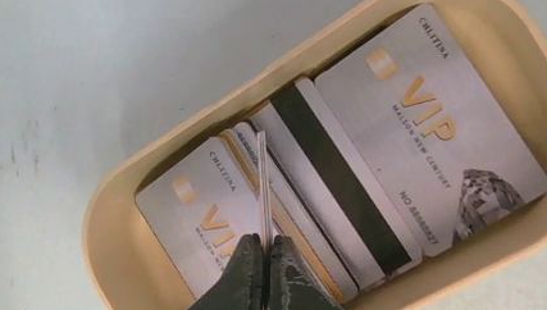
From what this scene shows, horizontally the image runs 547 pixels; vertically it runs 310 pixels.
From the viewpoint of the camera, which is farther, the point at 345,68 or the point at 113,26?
the point at 113,26

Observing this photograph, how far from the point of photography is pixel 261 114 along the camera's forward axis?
0.232m

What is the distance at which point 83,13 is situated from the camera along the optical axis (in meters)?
0.264

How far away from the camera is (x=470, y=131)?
21.1 cm

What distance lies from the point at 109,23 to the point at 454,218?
177 mm

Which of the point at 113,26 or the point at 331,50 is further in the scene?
the point at 113,26

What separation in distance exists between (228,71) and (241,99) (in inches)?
1.15

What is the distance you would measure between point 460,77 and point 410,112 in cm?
2.2

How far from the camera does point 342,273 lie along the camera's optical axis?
0.223 m

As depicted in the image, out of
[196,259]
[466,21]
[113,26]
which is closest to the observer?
[466,21]

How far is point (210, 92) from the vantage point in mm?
251

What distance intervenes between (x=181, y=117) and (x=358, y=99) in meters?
0.083

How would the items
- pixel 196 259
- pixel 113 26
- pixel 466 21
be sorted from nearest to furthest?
pixel 466 21, pixel 196 259, pixel 113 26

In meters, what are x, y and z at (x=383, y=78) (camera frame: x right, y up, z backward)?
(0.043, 0.030, -0.219)

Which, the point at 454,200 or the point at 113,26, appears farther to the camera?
the point at 113,26

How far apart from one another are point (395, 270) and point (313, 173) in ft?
0.170

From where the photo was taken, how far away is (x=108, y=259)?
23.2 centimetres

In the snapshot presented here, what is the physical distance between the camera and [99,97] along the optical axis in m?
0.265

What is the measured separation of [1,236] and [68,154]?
60 mm

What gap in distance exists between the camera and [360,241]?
224 mm

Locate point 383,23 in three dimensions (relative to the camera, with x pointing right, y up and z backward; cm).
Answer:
(4.4, 5.2, -22.1)

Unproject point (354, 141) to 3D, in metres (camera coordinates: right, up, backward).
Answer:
(0.033, 0.005, -0.223)

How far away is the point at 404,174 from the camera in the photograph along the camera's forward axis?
218mm
